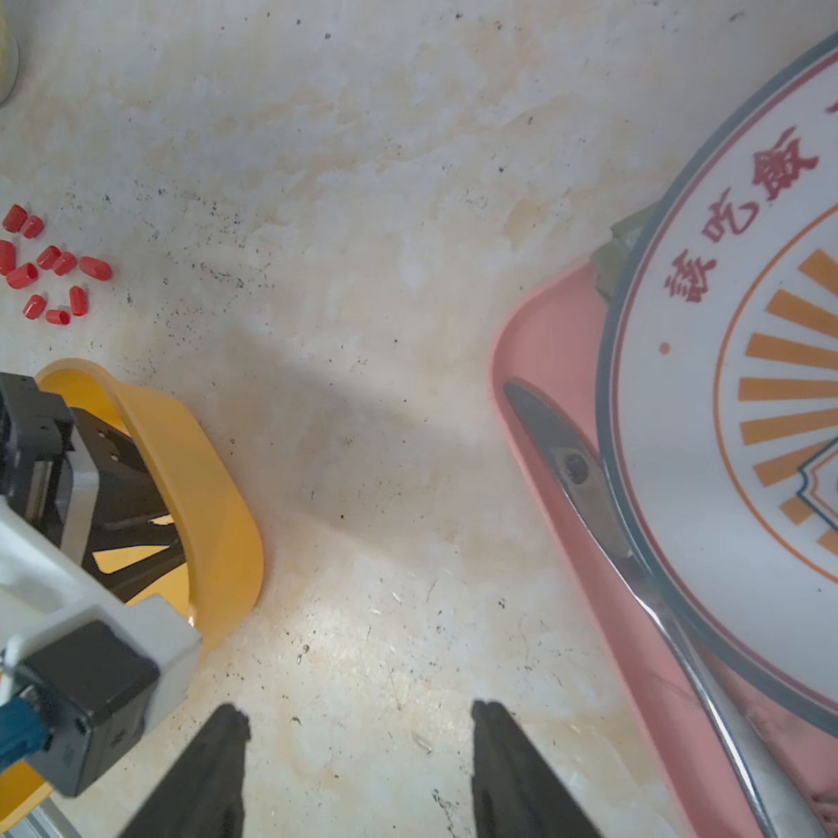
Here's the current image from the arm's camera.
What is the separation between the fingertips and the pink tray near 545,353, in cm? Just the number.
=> 15.4
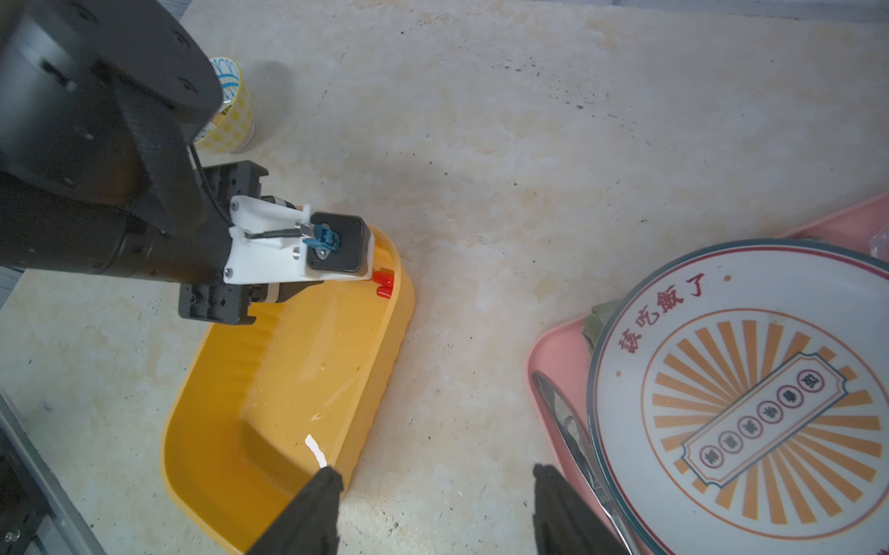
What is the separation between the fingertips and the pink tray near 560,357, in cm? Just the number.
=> 17.7
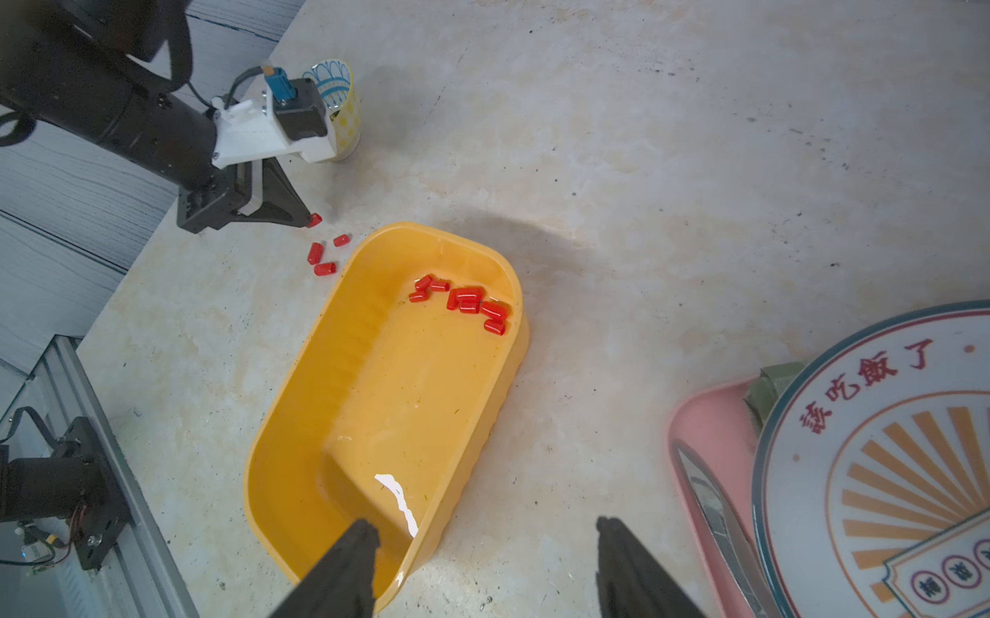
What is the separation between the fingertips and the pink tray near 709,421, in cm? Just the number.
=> 18.7
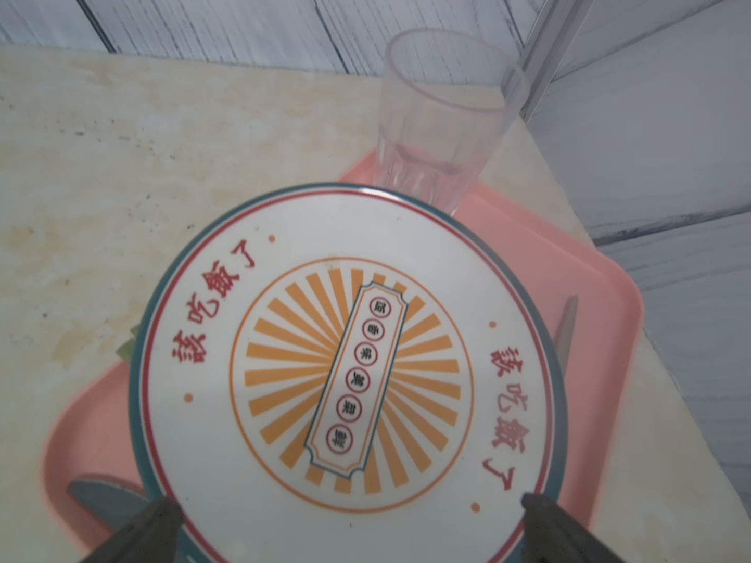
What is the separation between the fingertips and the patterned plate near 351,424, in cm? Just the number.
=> 7.1
